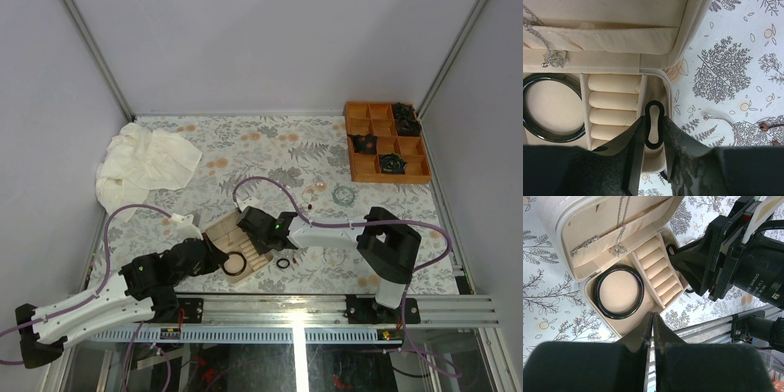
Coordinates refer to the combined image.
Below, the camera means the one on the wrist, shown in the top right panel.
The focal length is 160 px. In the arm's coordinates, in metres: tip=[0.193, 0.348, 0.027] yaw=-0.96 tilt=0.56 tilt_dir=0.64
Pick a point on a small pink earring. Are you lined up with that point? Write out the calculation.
Small pink earring: at (765, 127)
Going straight down, the gripper lands at: (654, 119)
Error right in the image ~ 0.118 m
Error up in the image ~ -0.016 m
Image right, in the arm's axes = (cos(yaw), sin(yaw)) = (cos(-0.96), sin(-0.96)) = (0.574, -0.819)
Image up, in the arm's axes = (-sin(yaw), cos(yaw)) = (0.819, 0.574)
Move = error right * image right + error up * image up = 0.118 * (0.574, -0.819) + (-0.016) * (0.819, 0.574) = (0.055, -0.106) m
Goal = tip + move = (0.193, 0.348) + (0.055, -0.106) = (0.248, 0.242) m
Length of the move = sqrt(0.055**2 + (-0.106)**2) = 0.119 m
Lined up (within 0.02 m)? 0.119 >= 0.02, so no
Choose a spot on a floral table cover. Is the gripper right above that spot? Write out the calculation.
Floral table cover: at (751, 61)
Going straight down, the gripper lands at: (654, 119)
Error right in the image ~ 0.093 m
Error up in the image ~ 0.052 m
Image right, in the arm's axes = (cos(yaw), sin(yaw)) = (cos(-0.96), sin(-0.96)) = (0.574, -0.819)
Image up, in the arm's axes = (-sin(yaw), cos(yaw)) = (0.819, 0.574)
Move = error right * image right + error up * image up = 0.093 * (0.574, -0.819) + 0.052 * (0.819, 0.574) = (0.096, -0.046) m
Goal = tip + move = (0.193, 0.348) + (0.096, -0.046) = (0.289, 0.302) m
Length of the move = sqrt(0.096**2 + (-0.046)**2) = 0.106 m
Lined up (within 0.02 m)? 0.106 >= 0.02, so no
